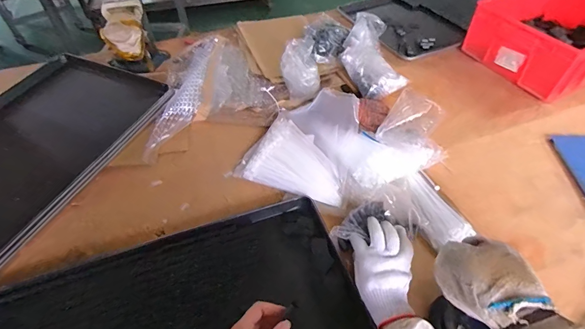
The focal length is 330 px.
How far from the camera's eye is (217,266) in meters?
0.58

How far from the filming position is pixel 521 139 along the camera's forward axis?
0.76 meters

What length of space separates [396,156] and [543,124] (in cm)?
40.0

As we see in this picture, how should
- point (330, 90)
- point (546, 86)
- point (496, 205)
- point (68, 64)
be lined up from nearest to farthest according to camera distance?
point (496, 205)
point (330, 90)
point (546, 86)
point (68, 64)

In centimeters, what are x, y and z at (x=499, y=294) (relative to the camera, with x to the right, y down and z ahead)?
(25.8, 16.2, 41.4)

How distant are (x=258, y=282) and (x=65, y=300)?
307 mm

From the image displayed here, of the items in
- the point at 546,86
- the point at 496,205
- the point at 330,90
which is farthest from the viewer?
the point at 546,86

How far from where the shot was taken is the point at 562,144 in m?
0.75

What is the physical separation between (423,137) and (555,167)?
0.28m

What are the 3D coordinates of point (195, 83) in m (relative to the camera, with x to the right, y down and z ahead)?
(-0.212, -0.177, 0.727)

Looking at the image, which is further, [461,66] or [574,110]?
[461,66]

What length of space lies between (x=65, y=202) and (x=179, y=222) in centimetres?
22.9

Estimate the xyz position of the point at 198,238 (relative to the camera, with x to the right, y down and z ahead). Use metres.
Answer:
(-0.170, 0.133, 0.598)

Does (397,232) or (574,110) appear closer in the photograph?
(397,232)

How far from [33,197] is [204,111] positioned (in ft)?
1.85

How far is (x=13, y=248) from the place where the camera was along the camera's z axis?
0.59 m

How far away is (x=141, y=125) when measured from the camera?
0.78 m

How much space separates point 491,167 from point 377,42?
479mm

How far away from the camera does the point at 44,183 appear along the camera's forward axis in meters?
0.87

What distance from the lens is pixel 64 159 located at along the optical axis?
868mm

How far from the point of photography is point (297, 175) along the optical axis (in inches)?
28.47

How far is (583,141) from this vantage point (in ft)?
2.51

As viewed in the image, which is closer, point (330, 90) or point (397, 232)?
point (397, 232)
